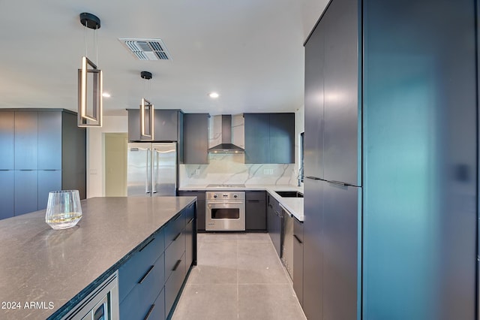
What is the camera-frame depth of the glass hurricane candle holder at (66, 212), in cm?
132.4
